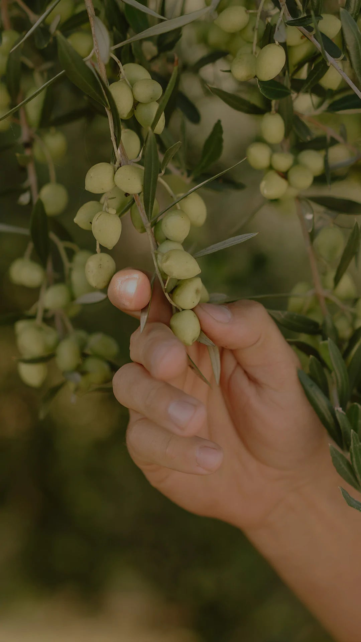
Depth reading at the olive leaf near (165, 27), in centimeters? Answer in a sentence. Along the camera's viewing axis, the olive leaf near (165, 27) is 39 cm out.
